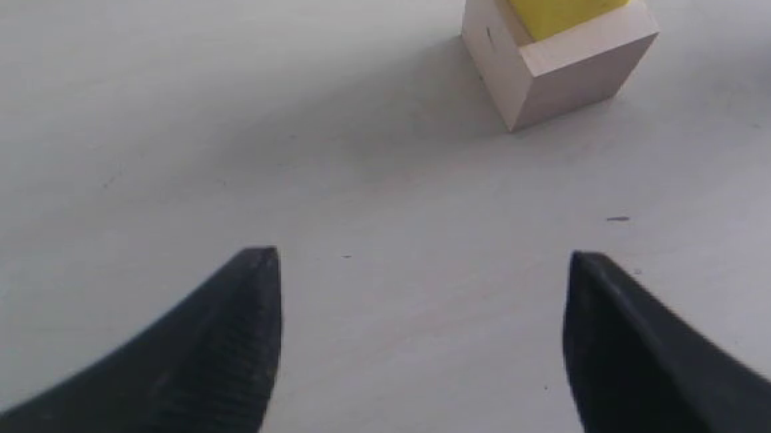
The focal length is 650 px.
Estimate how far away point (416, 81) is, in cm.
42.8
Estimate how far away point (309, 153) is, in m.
0.404
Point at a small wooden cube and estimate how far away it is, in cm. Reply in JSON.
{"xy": [578, 67], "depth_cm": 35.9}
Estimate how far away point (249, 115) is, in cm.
41.3
